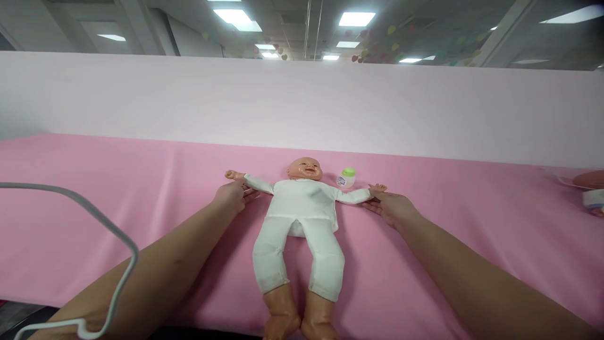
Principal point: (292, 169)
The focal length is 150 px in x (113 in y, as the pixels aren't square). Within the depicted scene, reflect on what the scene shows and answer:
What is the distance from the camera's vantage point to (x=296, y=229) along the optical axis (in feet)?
1.03

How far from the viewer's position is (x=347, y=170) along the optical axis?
46.5cm

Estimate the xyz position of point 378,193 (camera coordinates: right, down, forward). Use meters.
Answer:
(0.212, 0.077, 0.370)

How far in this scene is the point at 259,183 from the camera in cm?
44.0

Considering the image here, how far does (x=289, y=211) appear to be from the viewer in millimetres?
333

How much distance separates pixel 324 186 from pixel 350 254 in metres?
0.20

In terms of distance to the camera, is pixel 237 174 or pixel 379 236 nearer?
pixel 379 236

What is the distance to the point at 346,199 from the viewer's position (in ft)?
1.34

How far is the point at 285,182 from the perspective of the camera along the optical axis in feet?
1.47

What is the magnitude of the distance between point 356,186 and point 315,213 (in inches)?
11.78

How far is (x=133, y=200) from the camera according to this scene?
425 mm

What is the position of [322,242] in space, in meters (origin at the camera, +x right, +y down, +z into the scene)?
(0.052, 0.169, 0.262)

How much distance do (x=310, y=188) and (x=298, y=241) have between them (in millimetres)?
161

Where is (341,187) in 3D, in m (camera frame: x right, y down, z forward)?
(0.162, 0.079, 0.495)

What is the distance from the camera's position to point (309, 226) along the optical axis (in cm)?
28.9

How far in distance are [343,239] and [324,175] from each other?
0.945ft

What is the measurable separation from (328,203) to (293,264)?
0.18 meters

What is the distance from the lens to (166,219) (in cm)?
37.2

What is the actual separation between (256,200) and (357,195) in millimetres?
277
